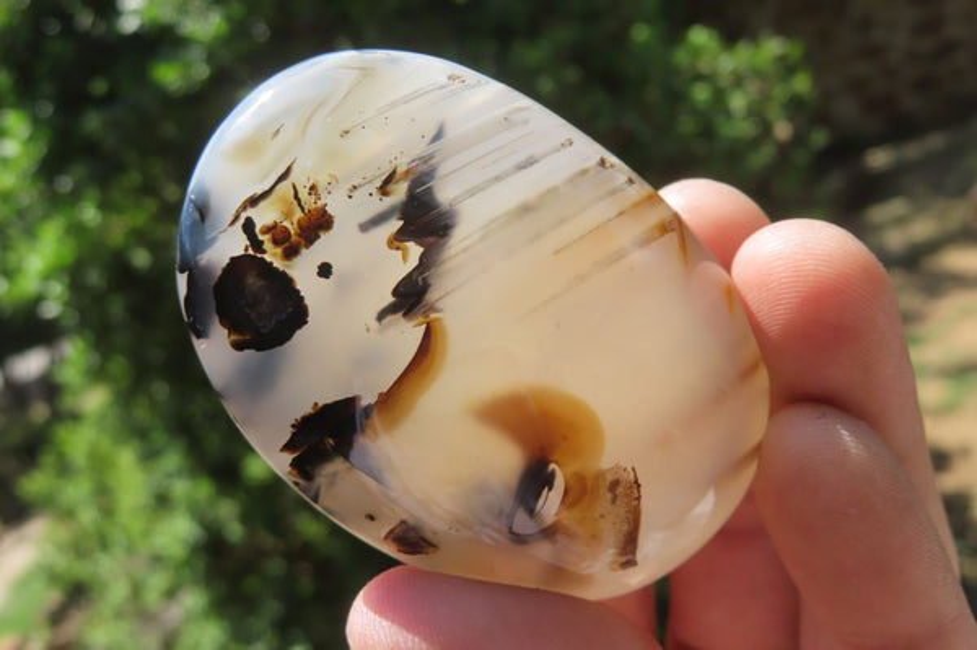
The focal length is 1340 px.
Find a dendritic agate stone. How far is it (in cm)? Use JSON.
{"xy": [466, 325], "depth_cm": 12.4}
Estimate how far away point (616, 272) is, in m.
0.13
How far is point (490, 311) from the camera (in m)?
0.12
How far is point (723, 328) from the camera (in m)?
0.13
